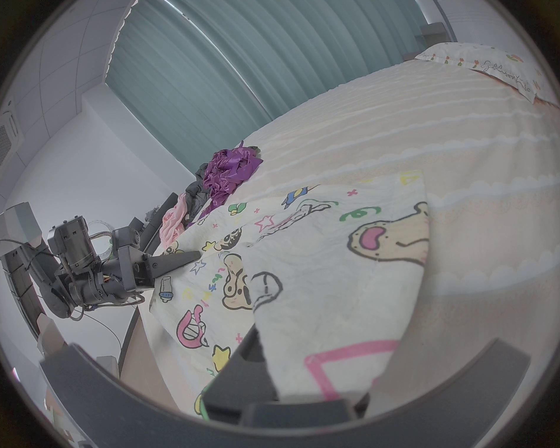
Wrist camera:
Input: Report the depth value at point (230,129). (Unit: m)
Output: 1.48 meters
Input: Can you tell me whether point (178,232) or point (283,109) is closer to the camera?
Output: point (178,232)
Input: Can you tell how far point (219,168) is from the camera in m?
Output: 0.47 meters
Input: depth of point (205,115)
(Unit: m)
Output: 1.38 meters
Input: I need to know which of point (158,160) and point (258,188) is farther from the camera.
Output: point (158,160)
